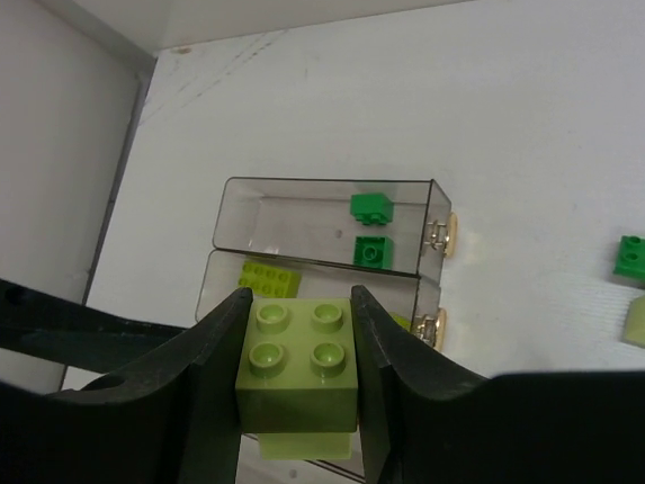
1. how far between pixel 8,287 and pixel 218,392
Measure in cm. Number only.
11.4
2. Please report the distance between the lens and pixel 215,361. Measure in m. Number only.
0.093
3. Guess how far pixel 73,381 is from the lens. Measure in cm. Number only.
60.5
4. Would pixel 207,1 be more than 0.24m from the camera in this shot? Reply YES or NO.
YES.
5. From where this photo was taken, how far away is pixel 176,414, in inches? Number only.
2.7
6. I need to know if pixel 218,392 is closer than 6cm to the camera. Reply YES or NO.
NO.
